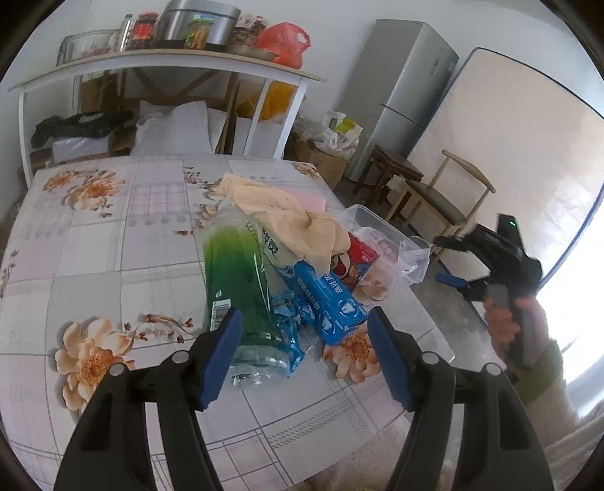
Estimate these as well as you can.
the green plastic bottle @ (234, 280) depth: 17.6 cm
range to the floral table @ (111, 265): 19.9 cm
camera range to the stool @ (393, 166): 130.2 cm
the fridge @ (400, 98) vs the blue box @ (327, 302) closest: the blue box
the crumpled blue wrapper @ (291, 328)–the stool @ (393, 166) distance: 136.7 cm
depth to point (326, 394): 18.4 cm
